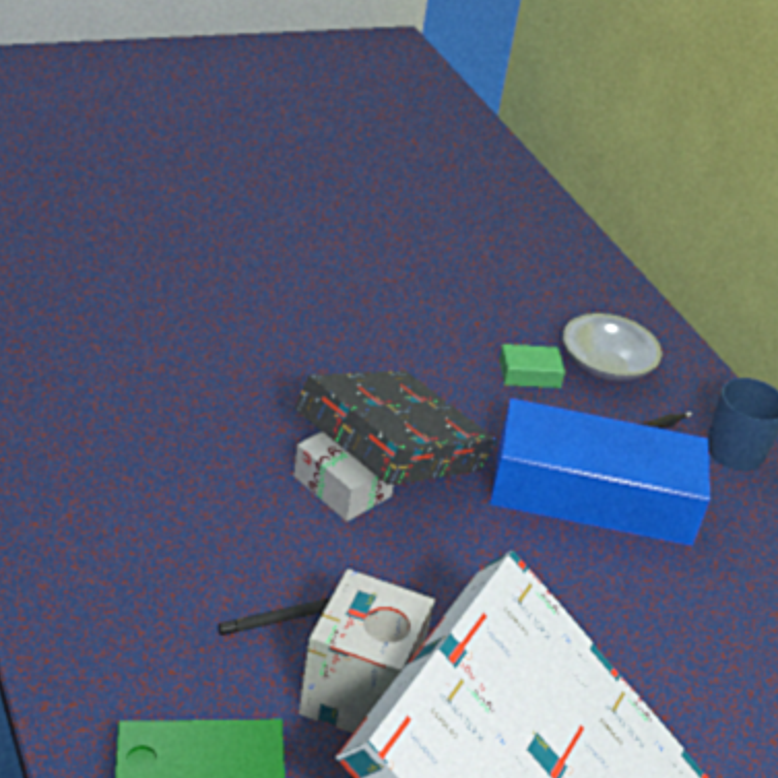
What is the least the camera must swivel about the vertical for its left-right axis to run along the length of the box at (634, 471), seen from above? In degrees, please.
about 9°

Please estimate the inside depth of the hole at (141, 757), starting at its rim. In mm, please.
about 4 millimeters

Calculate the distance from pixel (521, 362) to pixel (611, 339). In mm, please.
about 107 millimeters

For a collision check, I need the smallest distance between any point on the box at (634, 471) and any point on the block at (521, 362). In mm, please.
about 78 millimeters

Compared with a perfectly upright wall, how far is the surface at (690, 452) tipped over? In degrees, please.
about 90°

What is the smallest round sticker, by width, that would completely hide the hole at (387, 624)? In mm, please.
about 29 millimeters

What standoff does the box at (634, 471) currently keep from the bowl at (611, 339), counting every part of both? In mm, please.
about 91 millimeters

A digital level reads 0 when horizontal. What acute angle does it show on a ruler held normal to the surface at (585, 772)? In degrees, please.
about 57°

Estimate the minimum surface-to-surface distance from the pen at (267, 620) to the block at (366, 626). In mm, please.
about 26 millimeters

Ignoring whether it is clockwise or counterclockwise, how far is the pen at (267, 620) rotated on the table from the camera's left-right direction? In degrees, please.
about 23°

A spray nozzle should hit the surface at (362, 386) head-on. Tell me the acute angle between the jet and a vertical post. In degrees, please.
about 22°

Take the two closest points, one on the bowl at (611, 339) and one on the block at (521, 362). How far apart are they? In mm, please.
about 6 millimeters

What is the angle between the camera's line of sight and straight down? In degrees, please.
about 51°

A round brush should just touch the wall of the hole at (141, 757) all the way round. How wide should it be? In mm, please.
about 17 millimeters

